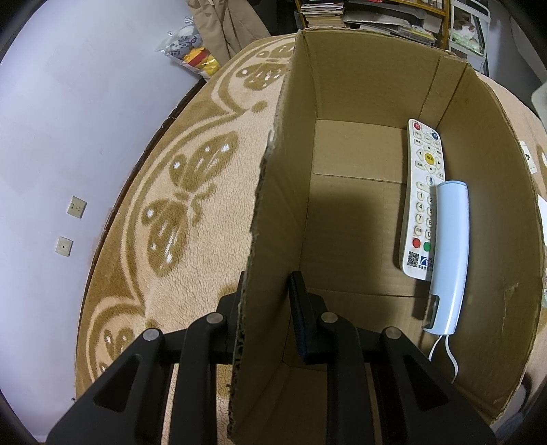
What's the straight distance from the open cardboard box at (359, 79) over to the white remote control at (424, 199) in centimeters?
~11.1 cm

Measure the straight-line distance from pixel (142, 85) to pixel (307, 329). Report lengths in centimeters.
~112.1 cm

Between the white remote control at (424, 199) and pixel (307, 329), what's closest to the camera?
Pixel (307, 329)

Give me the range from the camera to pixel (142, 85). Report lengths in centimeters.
~69.7 cm

